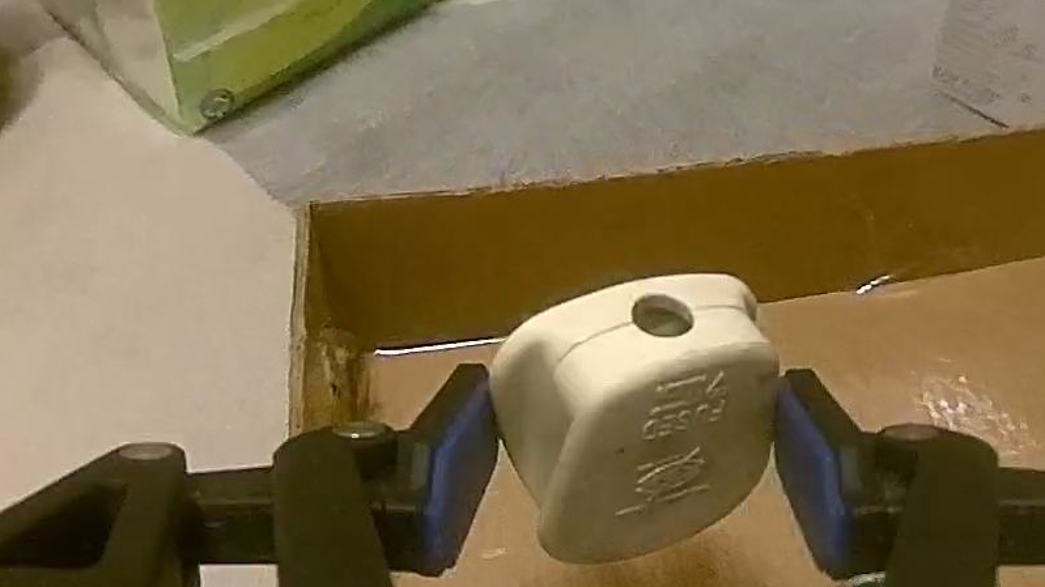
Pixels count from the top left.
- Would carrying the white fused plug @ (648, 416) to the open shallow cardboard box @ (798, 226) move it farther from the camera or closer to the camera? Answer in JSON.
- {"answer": "farther"}
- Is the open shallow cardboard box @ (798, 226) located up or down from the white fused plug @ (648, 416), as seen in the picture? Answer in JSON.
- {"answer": "up"}
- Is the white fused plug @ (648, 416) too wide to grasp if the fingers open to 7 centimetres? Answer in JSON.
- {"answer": false}
